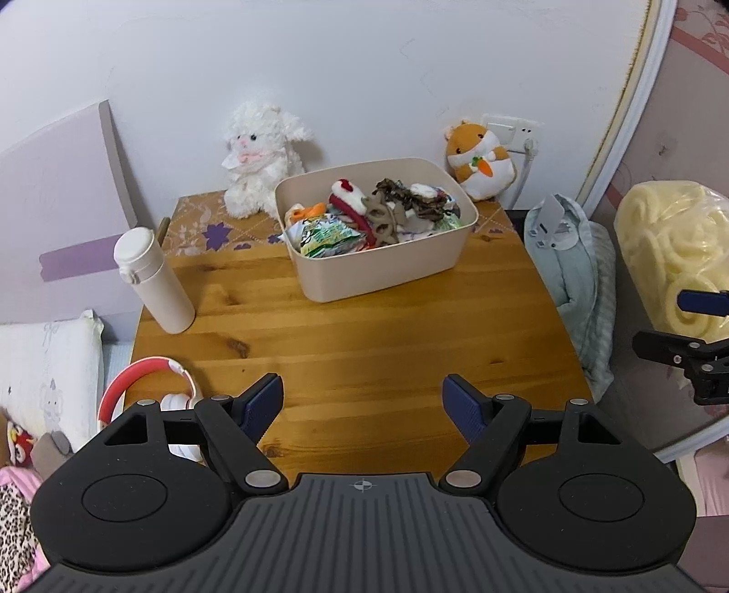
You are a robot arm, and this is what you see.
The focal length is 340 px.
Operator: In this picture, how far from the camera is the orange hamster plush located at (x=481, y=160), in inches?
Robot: 24.7 inches
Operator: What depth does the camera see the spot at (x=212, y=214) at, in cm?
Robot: 66.8 centimetres
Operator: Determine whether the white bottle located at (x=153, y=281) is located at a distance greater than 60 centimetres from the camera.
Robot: No
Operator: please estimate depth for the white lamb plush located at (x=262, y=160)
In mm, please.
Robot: 548 millimetres
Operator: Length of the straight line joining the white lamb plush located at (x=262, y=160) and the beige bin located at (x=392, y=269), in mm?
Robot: 303 millimetres
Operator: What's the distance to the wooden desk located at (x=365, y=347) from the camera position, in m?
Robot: 0.505 metres
